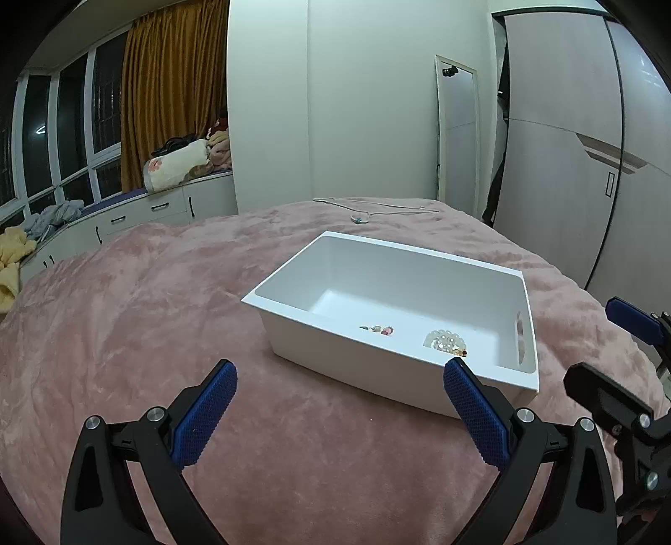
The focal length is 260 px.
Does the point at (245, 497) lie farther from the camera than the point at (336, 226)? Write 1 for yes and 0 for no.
0
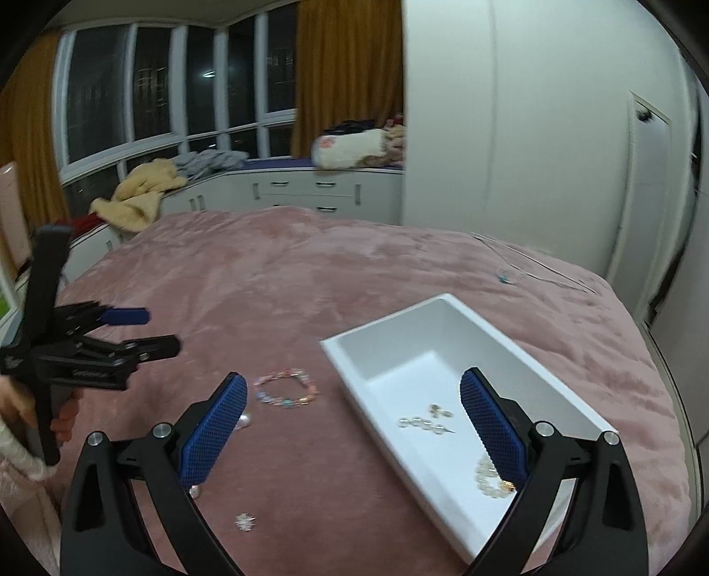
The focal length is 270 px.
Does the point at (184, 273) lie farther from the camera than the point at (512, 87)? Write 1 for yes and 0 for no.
0
